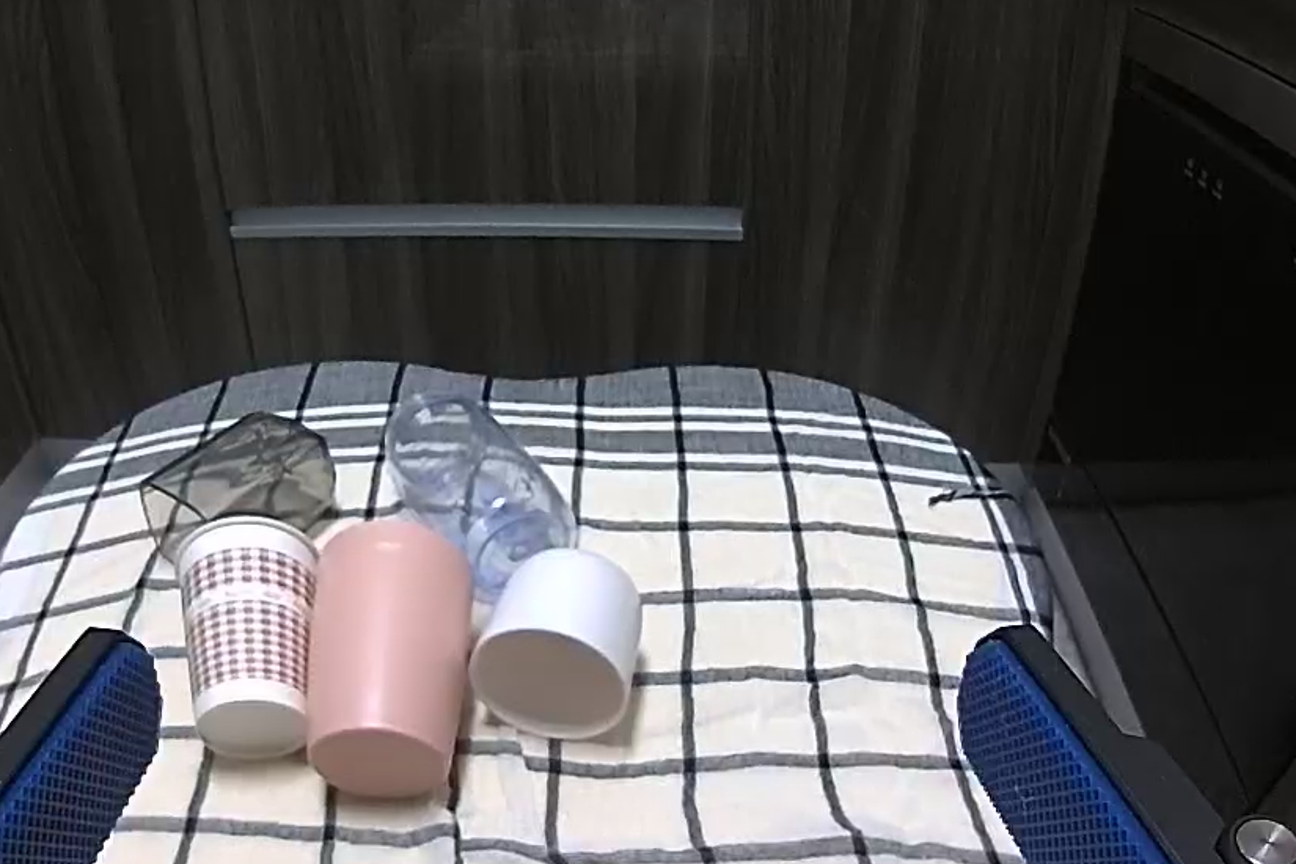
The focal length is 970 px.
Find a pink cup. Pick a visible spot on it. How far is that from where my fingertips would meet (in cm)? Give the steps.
Where the fingertips would meet: at (565, 627), depth ≈ 12.9 cm
Pink cup: at (390, 637), depth ≈ 38.3 cm
Forward = object depth - fingertip depth = 38.3 - 12.9 = 25.4 cm
Right of the fingertips ≈ -7.0 cm
Down from the fingertips ≈ 7.7 cm
Straight-line distance = √(forward² + right² + down²) = √(25.4² + (-7.0)² + 7.7²) = 27.4 cm
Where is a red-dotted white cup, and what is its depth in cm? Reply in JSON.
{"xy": [242, 572], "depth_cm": 40.9}
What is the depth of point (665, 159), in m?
1.016
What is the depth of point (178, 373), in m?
1.210
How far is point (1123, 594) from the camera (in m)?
0.882
